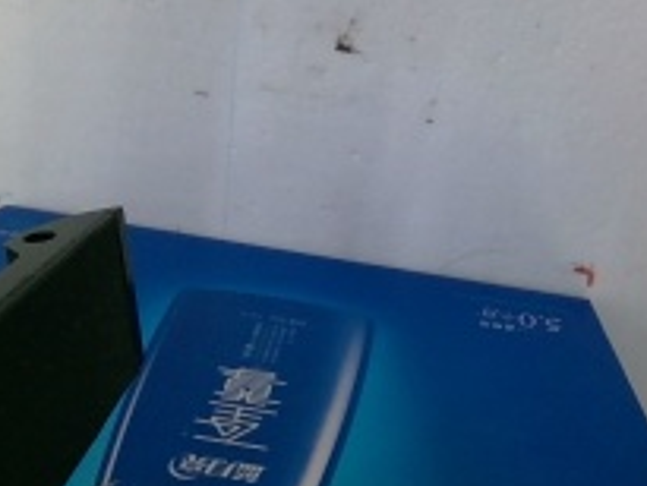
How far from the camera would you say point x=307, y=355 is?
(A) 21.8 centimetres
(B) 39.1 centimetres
(A) 21.8 centimetres
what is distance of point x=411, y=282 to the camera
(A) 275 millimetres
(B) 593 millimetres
(A) 275 millimetres
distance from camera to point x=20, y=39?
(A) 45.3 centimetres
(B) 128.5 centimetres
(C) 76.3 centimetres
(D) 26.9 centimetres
(D) 26.9 centimetres
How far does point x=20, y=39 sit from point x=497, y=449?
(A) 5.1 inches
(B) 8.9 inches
(B) 8.9 inches
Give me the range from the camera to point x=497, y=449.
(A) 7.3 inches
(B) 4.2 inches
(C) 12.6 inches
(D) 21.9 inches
(A) 7.3 inches
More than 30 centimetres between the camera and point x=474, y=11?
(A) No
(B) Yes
(A) No
